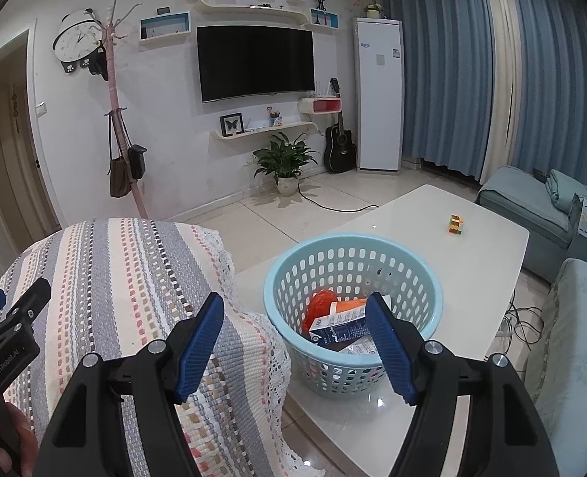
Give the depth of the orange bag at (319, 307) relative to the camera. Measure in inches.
About 19 in.

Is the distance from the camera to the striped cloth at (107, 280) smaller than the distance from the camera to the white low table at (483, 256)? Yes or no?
Yes.

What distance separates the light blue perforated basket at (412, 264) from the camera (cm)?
About 39 cm.

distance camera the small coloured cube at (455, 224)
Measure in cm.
About 86 cm.

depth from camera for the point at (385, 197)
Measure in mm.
About 2046 mm.

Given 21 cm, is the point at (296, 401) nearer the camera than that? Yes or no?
No.

